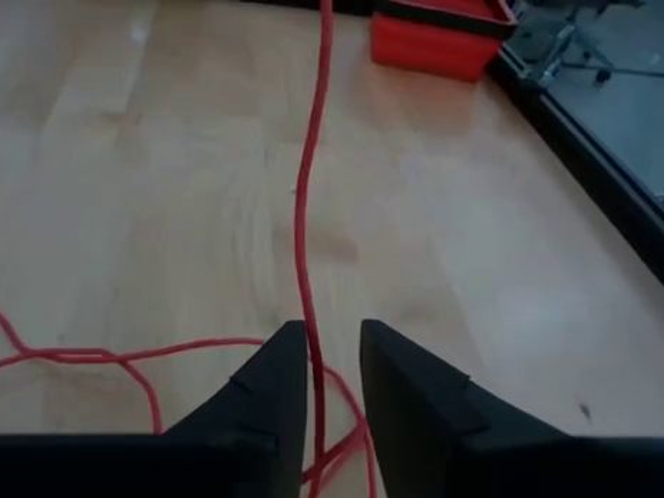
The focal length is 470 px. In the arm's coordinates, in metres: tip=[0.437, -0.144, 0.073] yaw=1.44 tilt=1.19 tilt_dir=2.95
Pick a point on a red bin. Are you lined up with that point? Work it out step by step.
Red bin: at (436, 36)
Going straight down, the gripper lands at: (287, 466)
Offset right in the image ≈ 0.109 m
Offset up in the image ≈ 0.326 m
Image right, in the arm's axes = (cos(yaw), sin(yaw)) = (cos(1.44), sin(1.44)) = (0.130, 0.991)
Image up, in the arm's axes = (-sin(yaw), cos(yaw)) = (-0.991, 0.130)
Move = offset right × image right + offset up × image up = 0.109 × (0.130, 0.991) + 0.326 × (-0.991, 0.130) = (-0.309, 0.150) m
Target = tip + move = (0.437, -0.144) + (-0.309, 0.150) = (0.128, 0.006) m
Distance to move = √((-0.309)² + 0.150²) = 0.343 m
Lined up (within 0.02 m)? 0.343 ≥ 0.02, so no
